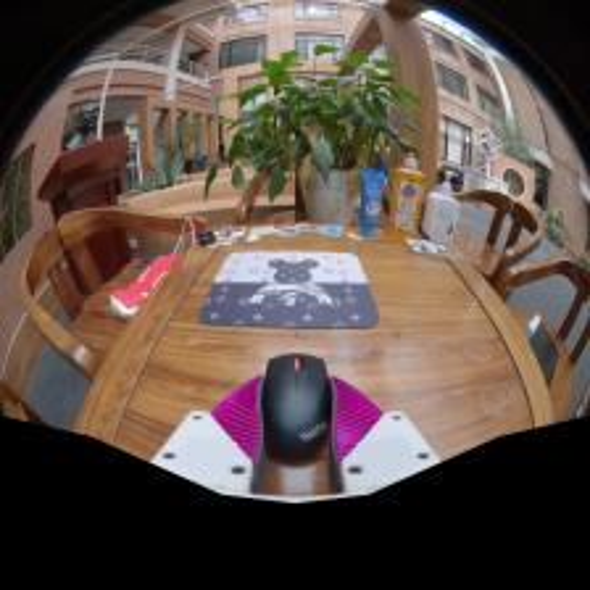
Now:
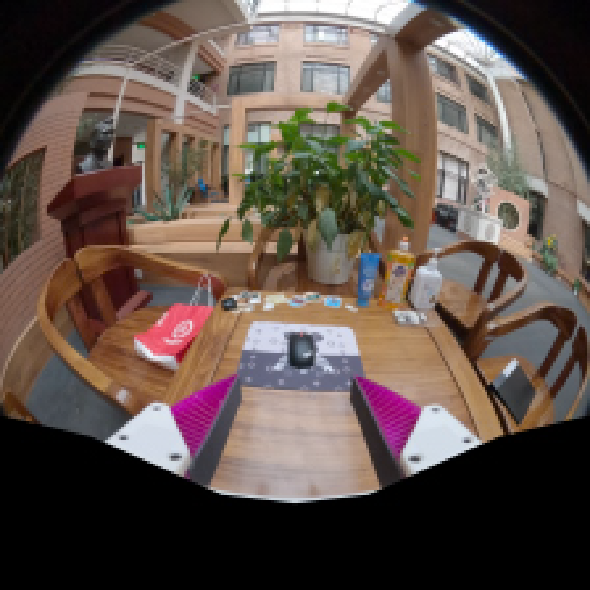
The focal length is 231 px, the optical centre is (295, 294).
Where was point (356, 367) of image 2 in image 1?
[364, 297]
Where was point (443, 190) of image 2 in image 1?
[447, 153]
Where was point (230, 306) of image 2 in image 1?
[207, 241]
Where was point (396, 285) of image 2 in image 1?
[406, 209]
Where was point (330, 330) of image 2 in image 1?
[328, 256]
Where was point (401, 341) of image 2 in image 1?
[419, 270]
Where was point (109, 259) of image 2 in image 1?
[91, 222]
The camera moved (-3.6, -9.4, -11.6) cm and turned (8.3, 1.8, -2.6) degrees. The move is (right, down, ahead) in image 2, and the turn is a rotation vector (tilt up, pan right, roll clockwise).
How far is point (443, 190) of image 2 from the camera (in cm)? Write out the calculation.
In image 1: (447, 153)
Lens distortion: too large to triangulate
Depth ≈ 584.1 cm
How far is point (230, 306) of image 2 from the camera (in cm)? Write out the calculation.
In image 1: (207, 241)
Lens distortion: too large to triangulate
Depth ≈ 61.7 cm
